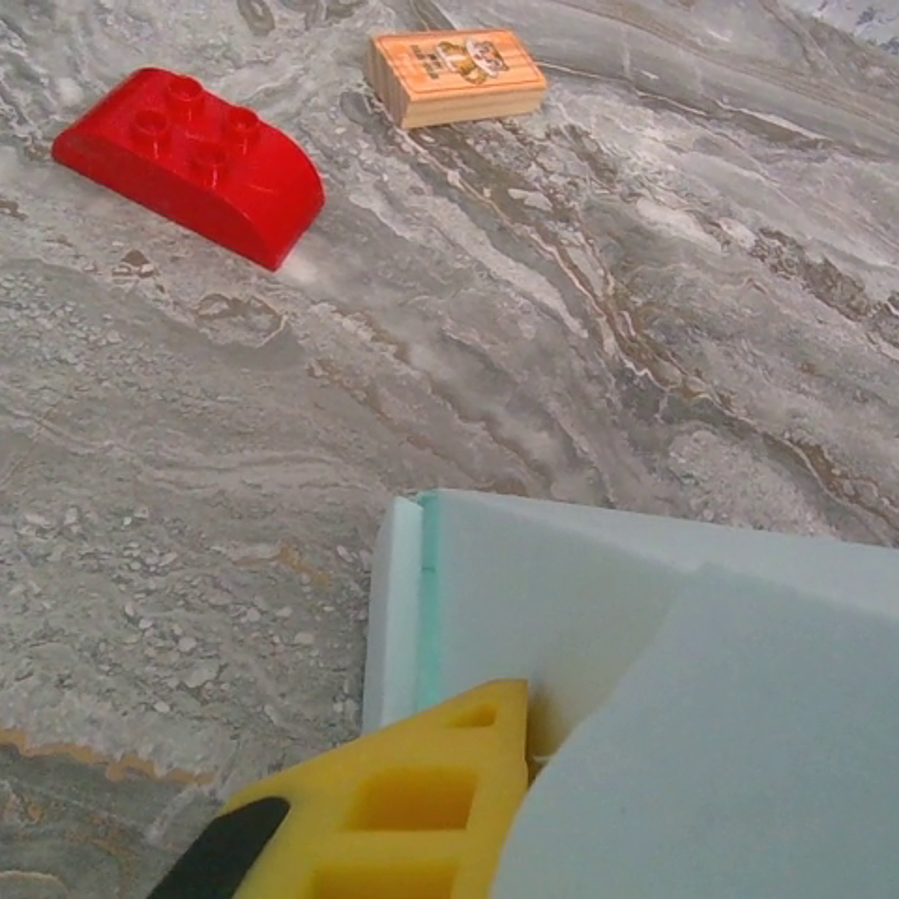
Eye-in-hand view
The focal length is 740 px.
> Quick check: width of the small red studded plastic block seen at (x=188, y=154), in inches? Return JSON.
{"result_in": 1.4}
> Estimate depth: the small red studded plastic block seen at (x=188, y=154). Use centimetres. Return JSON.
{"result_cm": 19.1}
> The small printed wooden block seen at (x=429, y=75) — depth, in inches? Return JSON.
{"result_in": 9.8}
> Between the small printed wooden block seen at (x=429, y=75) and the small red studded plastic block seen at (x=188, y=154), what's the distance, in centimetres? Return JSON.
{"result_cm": 9.3}
